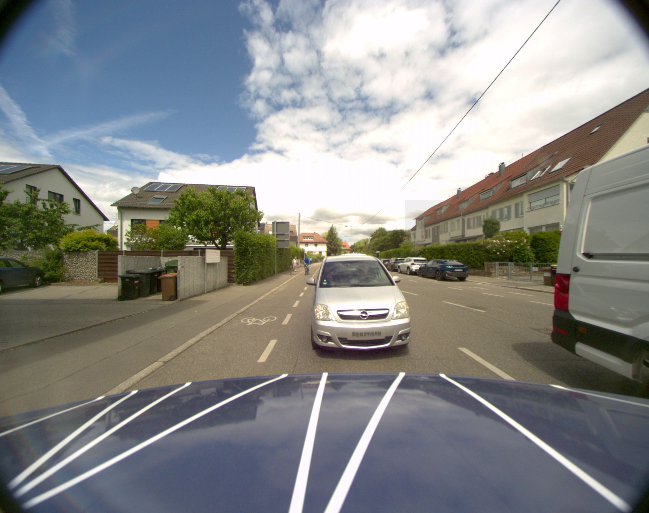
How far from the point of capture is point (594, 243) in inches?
93.5

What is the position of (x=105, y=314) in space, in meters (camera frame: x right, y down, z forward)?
(-6.51, 1.64, 6.75)

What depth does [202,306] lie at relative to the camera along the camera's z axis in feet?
26.4

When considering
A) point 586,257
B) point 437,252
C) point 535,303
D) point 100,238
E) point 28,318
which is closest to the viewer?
point 586,257

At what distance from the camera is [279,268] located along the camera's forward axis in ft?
71.6

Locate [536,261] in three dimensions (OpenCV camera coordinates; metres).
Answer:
(2.78, 0.03, 3.01)

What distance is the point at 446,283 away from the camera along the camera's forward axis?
14788 millimetres

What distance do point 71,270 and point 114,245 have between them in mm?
2525

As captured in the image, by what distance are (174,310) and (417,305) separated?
802 cm

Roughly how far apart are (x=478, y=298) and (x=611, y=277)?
7951 millimetres

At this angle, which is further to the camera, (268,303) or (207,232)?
(207,232)

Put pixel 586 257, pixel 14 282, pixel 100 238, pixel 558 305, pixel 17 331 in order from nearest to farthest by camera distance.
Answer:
pixel 586 257, pixel 558 305, pixel 17 331, pixel 14 282, pixel 100 238

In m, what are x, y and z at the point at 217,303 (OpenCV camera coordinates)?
(-4.04, 1.67, 8.53)

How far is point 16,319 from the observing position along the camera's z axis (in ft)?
20.4

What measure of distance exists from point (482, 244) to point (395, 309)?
1689 cm

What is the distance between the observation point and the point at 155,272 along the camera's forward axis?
971cm

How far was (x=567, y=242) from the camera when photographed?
2.64 meters

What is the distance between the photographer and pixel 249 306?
8045mm

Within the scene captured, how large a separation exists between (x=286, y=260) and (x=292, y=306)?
15866 mm

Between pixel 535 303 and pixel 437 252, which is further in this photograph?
pixel 437 252

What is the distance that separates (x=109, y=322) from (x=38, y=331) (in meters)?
1.17

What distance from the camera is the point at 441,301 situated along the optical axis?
8.54 m
